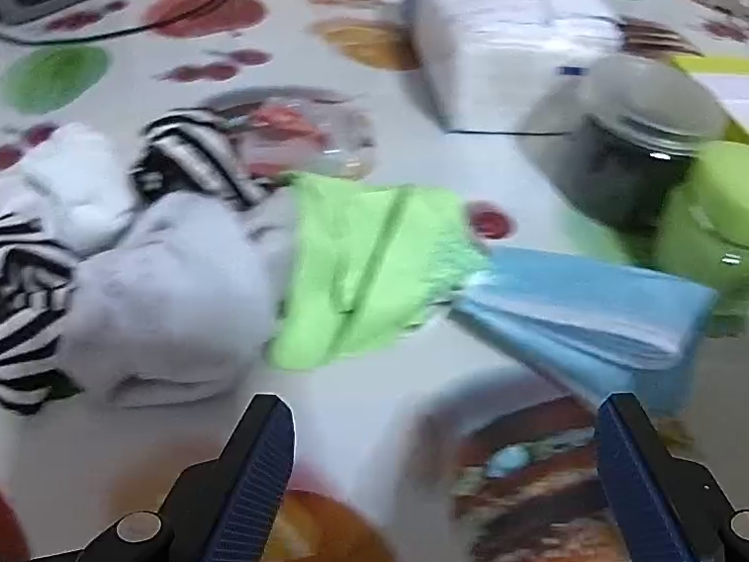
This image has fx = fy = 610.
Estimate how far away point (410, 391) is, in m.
0.205
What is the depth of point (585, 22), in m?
0.288
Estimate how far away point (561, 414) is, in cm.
20.4
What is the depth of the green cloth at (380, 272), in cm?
22.7
